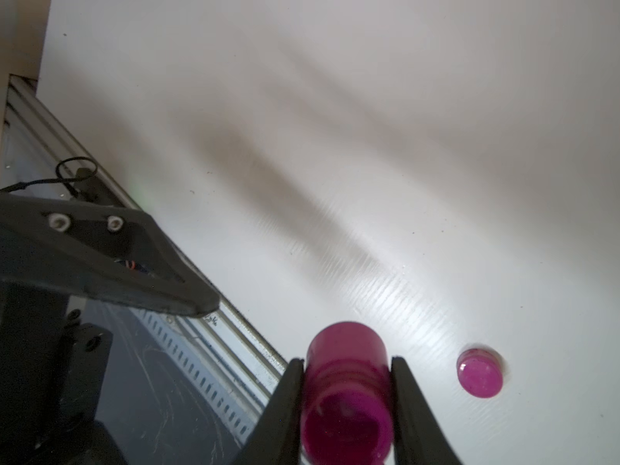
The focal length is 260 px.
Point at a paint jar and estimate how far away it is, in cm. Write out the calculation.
Location: (346, 409)
Endpoints: (302, 393), (390, 393)
Size in pixels = 390 - 302 = 88 px
Actual size ≈ 2.7 cm
Depth = focal length × actual size / size in pixels = 260 × 2.7 / 88 = 8.0 cm
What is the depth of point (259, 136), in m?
0.255
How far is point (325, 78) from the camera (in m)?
0.225
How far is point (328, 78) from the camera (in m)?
0.225
